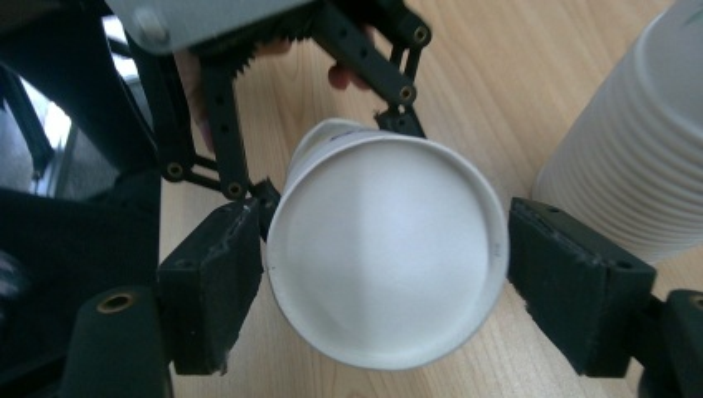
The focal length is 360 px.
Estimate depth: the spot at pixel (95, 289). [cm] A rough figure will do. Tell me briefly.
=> Looking through the camera, the spot at pixel (95, 289) is about 27 cm away.
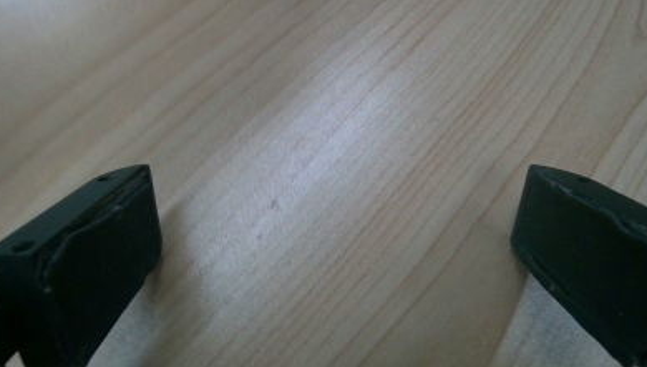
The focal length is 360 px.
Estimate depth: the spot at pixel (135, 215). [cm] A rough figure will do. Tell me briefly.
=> Looking through the camera, the spot at pixel (135, 215) is about 7 cm away.
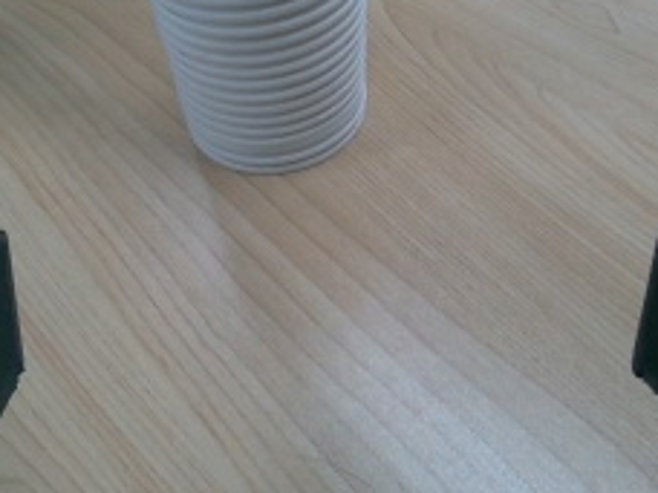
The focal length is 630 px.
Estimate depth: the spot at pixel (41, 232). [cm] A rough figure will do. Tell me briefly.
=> Looking through the camera, the spot at pixel (41, 232) is about 23 cm away.
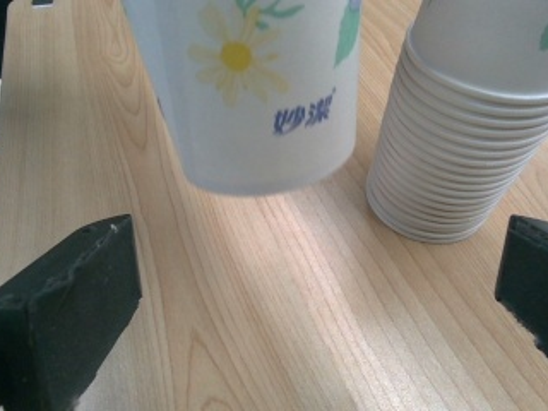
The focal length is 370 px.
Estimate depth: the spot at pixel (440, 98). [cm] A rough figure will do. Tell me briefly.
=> Looking through the camera, the spot at pixel (440, 98) is about 14 cm away.
